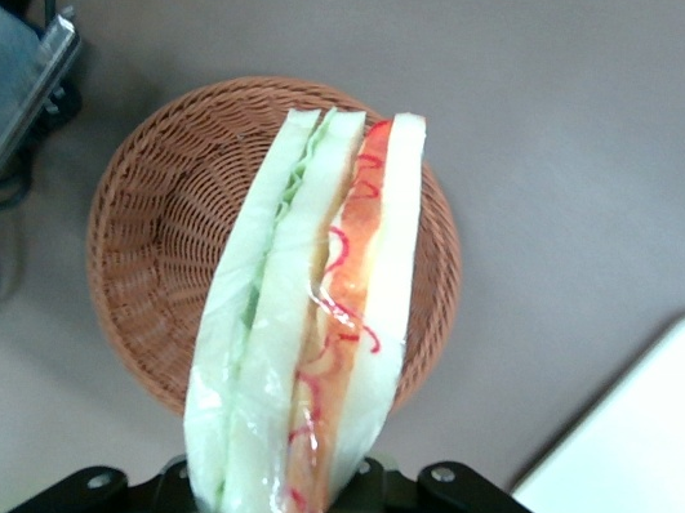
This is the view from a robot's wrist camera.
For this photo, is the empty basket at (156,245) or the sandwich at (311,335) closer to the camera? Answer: the sandwich
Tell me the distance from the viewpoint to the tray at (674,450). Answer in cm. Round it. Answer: 43 centimeters
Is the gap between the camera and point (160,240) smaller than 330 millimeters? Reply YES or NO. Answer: NO
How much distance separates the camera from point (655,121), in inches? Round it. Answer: 15 inches
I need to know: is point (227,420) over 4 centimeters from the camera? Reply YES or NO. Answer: YES
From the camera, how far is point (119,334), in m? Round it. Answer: 0.42 meters
